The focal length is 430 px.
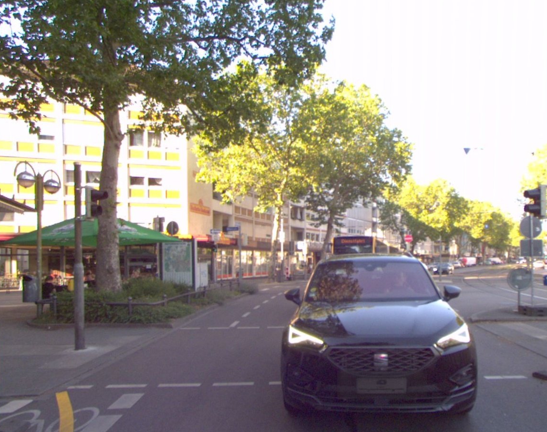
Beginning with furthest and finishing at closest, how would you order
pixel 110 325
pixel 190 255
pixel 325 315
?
pixel 190 255
pixel 110 325
pixel 325 315

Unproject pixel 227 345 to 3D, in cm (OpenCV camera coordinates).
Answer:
(-91, 263, 866)

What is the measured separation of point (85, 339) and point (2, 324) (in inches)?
173

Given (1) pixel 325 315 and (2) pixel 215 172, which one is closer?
(1) pixel 325 315

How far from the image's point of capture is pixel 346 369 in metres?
3.39

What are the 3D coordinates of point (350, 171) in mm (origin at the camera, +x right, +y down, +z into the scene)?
(8243, -4453, 45540)

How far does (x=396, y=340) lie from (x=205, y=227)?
33.1 meters

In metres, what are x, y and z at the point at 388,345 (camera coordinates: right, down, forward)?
(0.98, 1.10, 3.50)

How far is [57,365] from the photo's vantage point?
7.34m

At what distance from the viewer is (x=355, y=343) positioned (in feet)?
12.1

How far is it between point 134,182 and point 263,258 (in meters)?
19.1

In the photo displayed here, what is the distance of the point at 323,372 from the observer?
3.45 m

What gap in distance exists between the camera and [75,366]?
23.8 feet

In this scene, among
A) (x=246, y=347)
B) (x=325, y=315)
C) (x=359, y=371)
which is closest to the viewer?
(x=359, y=371)

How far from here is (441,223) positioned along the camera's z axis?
69449 mm

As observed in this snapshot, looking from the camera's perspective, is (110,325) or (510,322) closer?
(510,322)

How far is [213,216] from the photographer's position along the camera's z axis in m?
38.0

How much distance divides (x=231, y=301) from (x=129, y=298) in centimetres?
569

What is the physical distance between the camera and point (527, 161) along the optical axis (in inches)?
2231

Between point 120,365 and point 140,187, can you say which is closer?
point 120,365

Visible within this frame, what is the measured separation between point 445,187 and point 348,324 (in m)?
78.8

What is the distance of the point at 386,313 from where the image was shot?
445 cm

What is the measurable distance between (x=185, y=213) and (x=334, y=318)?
2985cm
